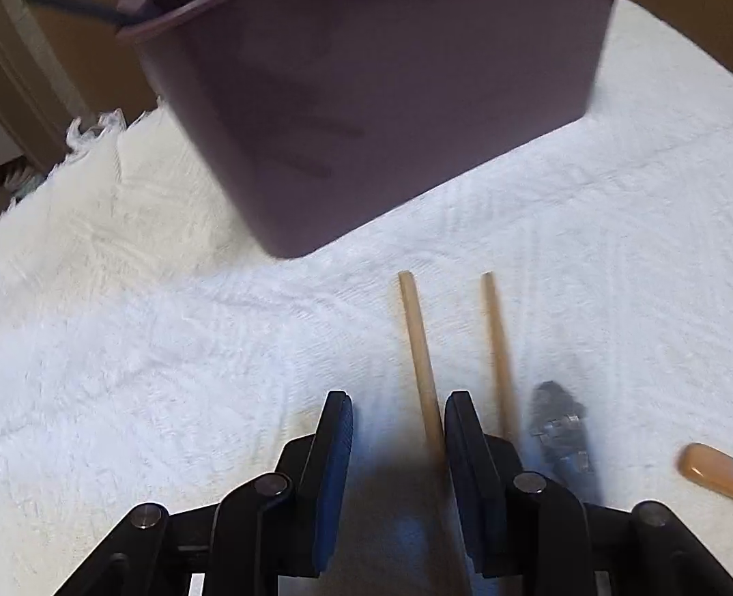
Question: what's the gap in depth from point (289, 474) to point (364, 471)
In meters, please.
Answer: 0.038 metres

Question: What's the distance between point (289, 474) and point (528, 522)? In meters, please.
Answer: 0.050 metres

Question: So which is further, point (95, 427) or point (528, 522)?
Answer: point (95, 427)

Question: How far away does point (223, 336) sit from the point where this was shot? In meters, please.
Answer: 0.150 metres

